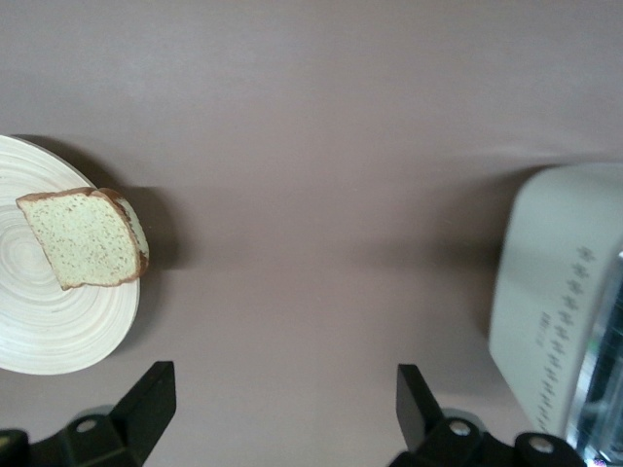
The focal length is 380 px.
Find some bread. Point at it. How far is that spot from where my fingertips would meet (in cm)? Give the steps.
Where the fingertips would meet: at (289, 372), depth ≈ 16.4 cm
Bread: at (88, 229), depth ≈ 38.9 cm
Ahead = object depth − fingertip depth = 38.9 − 16.4 = 22.5 cm
Right of the fingertips ≈ -22.4 cm
Down from the fingertips ≈ -6.6 cm
Total distance = √(ahead² + right² + down²) = √(22.5² + (-22.4)² + (-6.6)²) = 32.4 cm
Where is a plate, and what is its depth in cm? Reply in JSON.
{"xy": [56, 331], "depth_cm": 47.9}
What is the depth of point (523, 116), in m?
0.37
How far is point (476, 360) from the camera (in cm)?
46.9
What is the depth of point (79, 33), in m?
0.38
